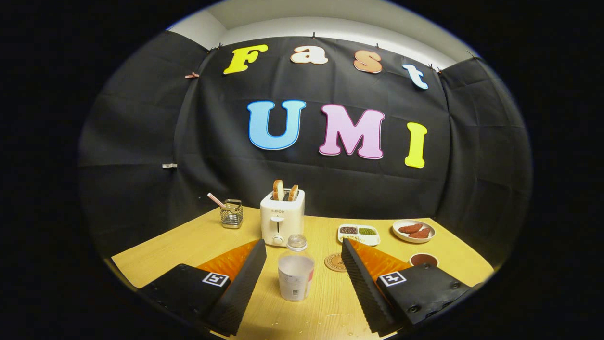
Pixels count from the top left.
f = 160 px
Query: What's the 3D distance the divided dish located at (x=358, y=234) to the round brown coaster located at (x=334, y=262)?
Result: ~18.2 centimeters
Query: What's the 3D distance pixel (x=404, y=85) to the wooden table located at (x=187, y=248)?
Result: ~144.6 centimeters
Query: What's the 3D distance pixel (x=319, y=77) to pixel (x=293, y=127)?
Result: ~39.1 centimeters
